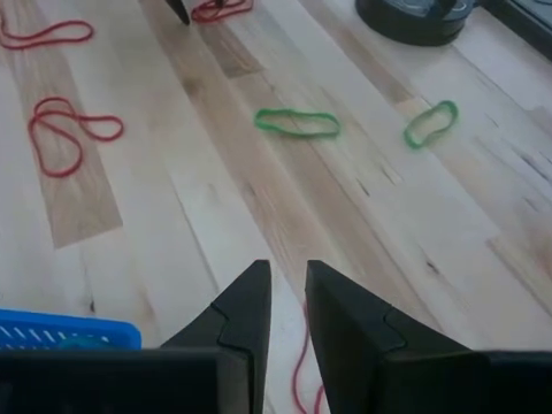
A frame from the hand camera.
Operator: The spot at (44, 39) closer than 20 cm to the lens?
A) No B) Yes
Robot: A)
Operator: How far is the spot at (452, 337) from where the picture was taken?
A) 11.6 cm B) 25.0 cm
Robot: B)
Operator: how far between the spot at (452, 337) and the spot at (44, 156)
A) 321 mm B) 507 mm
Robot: A)
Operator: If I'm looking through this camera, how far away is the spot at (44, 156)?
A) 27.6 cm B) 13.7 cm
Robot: A)
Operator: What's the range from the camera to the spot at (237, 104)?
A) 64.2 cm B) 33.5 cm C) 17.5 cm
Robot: B)
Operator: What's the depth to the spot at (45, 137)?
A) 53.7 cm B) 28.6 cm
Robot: B)
